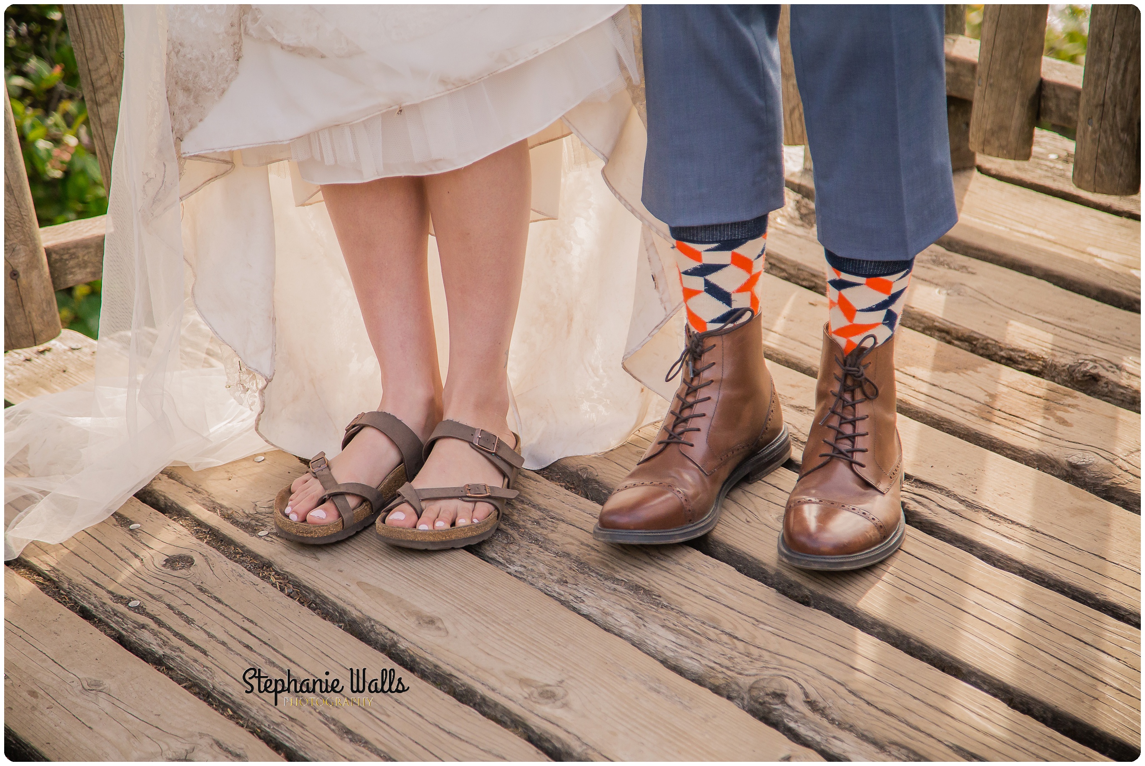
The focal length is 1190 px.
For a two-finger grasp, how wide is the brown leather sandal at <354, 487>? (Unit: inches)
3.6 in

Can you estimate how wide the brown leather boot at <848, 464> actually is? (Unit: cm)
10.4 cm

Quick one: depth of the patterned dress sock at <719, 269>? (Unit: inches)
50.6 in

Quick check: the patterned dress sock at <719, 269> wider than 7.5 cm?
yes

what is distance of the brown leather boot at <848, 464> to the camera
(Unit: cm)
128.0 cm

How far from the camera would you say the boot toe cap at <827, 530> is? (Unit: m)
1.226 m

